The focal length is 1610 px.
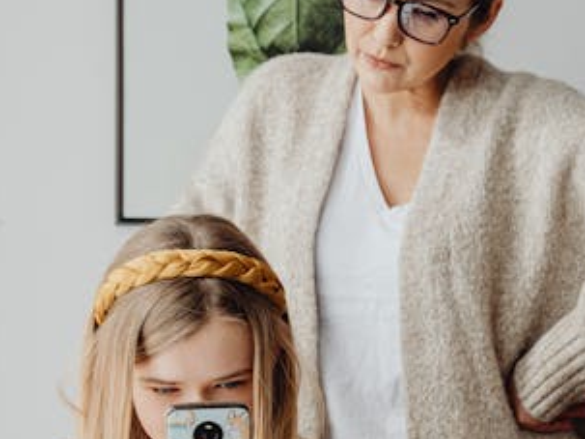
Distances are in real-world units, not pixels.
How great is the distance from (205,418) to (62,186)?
113 centimetres

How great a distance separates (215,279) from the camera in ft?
4.83

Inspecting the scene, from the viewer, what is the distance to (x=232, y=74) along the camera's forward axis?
2460mm

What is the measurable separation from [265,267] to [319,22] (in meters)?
1.03

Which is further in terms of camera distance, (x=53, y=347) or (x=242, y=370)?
(x=53, y=347)

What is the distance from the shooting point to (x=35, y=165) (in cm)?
241

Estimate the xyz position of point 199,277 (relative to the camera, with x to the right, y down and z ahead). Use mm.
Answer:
(-84, 53, 1470)

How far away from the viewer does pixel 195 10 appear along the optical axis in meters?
2.46

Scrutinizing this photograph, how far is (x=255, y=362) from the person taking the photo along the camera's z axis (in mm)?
1452

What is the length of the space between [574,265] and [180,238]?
1.95 feet

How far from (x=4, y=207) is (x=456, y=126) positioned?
80 centimetres

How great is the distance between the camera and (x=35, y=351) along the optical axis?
2375mm

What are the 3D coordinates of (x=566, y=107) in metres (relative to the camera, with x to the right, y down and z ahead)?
(0.33, -0.13, 1.91)

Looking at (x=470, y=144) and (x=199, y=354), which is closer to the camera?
(x=199, y=354)

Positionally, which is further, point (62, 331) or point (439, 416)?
point (62, 331)

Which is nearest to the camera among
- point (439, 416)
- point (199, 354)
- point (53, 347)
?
point (199, 354)

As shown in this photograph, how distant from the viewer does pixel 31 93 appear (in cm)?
242

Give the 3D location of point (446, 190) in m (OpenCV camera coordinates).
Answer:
(0.18, -0.03, 1.86)

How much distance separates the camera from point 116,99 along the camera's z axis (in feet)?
7.96

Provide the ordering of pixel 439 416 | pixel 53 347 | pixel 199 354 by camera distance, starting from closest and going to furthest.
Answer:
pixel 199 354 < pixel 439 416 < pixel 53 347

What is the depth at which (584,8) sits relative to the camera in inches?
101

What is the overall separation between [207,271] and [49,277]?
0.96 metres

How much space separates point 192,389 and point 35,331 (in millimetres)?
987
